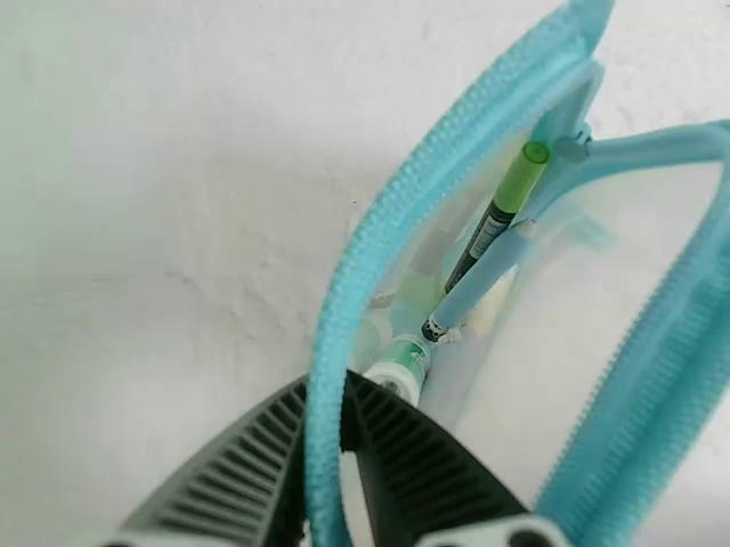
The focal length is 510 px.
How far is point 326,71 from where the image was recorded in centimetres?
30.4

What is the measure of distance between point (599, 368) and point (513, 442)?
0.202 feet

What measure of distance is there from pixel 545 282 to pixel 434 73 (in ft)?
0.447

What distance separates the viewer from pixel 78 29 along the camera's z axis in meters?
0.315

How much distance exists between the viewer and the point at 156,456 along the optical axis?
0.287m

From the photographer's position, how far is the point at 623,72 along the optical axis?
11.62 inches

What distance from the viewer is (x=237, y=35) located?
0.309 metres

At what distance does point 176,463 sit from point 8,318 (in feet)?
0.423

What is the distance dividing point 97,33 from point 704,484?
0.431 metres

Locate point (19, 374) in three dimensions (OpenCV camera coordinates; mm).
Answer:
(-197, 56, 294)

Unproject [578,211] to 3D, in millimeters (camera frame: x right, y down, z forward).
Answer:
(119, -36, 290)

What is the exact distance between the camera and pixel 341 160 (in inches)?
11.77

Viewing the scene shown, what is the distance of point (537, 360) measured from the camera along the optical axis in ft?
0.932

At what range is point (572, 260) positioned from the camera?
289 mm

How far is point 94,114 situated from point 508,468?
314 millimetres

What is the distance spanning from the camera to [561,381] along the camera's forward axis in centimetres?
28.2

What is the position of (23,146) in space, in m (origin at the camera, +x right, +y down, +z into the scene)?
(-0.205, -0.077, 0.309)
